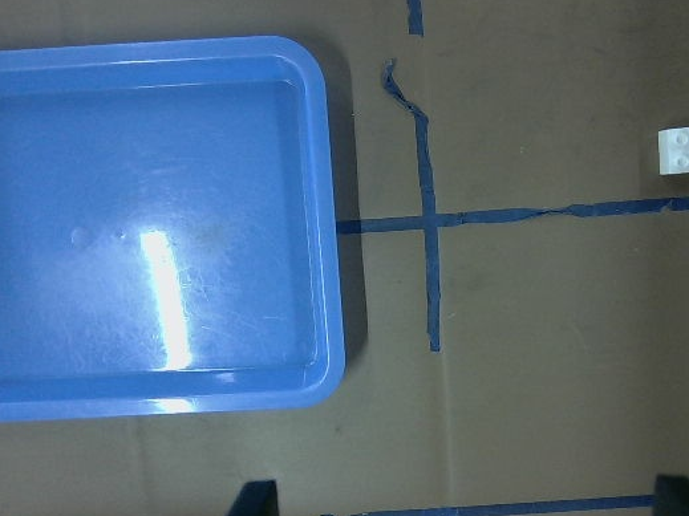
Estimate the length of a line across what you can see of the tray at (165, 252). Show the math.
Actual size ~ 26.3 cm
Opposite edges: (150, 43), (168, 411)
Apparent size = sqrt((168 - 150)**2 + (411 - 43)**2) = 368 px
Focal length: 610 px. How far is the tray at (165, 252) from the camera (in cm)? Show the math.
Depth = focal length * actual size / apparent size = 610 * 26.3 / 368 = 43.6 cm
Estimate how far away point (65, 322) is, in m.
0.475
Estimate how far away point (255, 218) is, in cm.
46.1
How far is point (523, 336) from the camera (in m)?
0.475
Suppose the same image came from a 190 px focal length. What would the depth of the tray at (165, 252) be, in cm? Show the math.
Depth = focal length * actual size / apparent size = 190 * 26.3 / 368 = 13.6 cm
